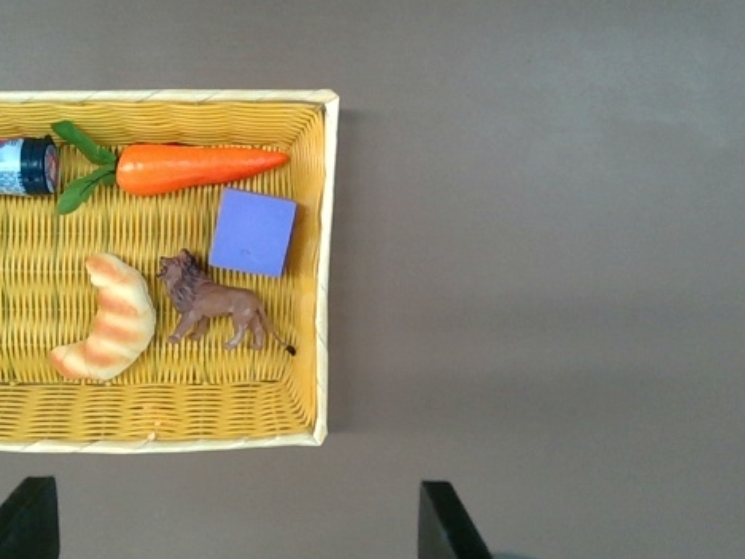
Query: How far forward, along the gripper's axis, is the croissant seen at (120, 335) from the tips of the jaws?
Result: 35.8 centimeters.
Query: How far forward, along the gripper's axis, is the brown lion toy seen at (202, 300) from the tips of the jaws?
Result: 36.6 centimeters.
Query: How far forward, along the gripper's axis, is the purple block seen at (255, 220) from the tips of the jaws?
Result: 33.6 centimeters.
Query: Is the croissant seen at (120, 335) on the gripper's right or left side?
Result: Left.
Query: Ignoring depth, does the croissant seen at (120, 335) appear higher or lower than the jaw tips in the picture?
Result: Higher.
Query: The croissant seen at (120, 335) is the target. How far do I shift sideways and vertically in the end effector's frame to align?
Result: 12.6 centimeters left; 3.7 centimeters down.
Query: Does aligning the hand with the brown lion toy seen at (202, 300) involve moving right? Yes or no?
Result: No.
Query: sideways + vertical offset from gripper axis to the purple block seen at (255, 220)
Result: 1.0 centimeters left; 6.1 centimeters up.
